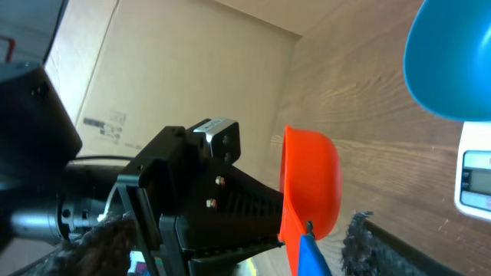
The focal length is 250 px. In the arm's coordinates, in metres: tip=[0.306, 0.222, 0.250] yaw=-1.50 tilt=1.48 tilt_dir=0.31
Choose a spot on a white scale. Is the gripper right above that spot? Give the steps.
White scale: at (472, 175)
Going straight down, the gripper lands at: (283, 236)
Error right in the image ≈ -0.013 m, after correcting for the viewing angle (in raw pixels, the point is right of the landing spot)
Error up in the image ≈ 0.116 m
Image right, in the arm's axes = (cos(yaw), sin(yaw)) = (cos(-1.50), sin(-1.50)) = (0.071, -0.997)
Image up, in the arm's axes = (-sin(yaw), cos(yaw)) = (0.997, 0.071)
Move = error right × image right + error up × image up = -0.013 × (0.071, -0.997) + 0.116 × (0.997, 0.071) = (0.115, 0.021) m
New position = tip + move = (0.306, 0.222) + (0.115, 0.021) = (0.421, 0.243) m
Length of the move = √(0.115² + 0.021²) = 0.117 m
Lined up (within 0.02 m)? 0.117 ≥ 0.02, so no
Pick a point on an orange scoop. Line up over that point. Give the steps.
Orange scoop: at (311, 167)
Going straight down, the gripper lands at: (283, 236)
Error right in the image ≈ 0.017 m
Error up in the image ≈ 0.026 m
Image right, in the arm's axes = (cos(yaw), sin(yaw)) = (cos(-1.50), sin(-1.50)) = (0.071, -0.997)
Image up, in the arm's axes = (-sin(yaw), cos(yaw)) = (0.997, 0.071)
Move = error right × image right + error up × image up = 0.017 × (0.071, -0.997) + 0.026 × (0.997, 0.071) = (0.027, -0.015) m
New position = tip + move = (0.306, 0.222) + (0.027, -0.015) = (0.333, 0.207) m
Length of the move = √(0.027² + (-0.015)²) = 0.031 m
Lined up already (within 0.02 m)? 0.031 ≥ 0.02, so no
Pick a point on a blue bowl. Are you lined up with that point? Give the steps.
Blue bowl: at (447, 57)
Going straight down, the gripper lands at: (283, 236)
Error right in the image ≈ 0.063 m
Error up in the image ≈ 0.196 m
Image right, in the arm's axes = (cos(yaw), sin(yaw)) = (cos(-1.50), sin(-1.50)) = (0.071, -0.997)
Image up, in the arm's axes = (-sin(yaw), cos(yaw)) = (0.997, 0.071)
Move = error right × image right + error up × image up = 0.063 × (0.071, -0.997) + 0.196 × (0.997, 0.071) = (0.200, -0.049) m
New position = tip + move = (0.306, 0.222) + (0.200, -0.049) = (0.506, 0.173) m
Length of the move = √(0.200² + (-0.049)²) = 0.206 m
Lined up (within 0.02 m)? 0.206 ≥ 0.02, so no
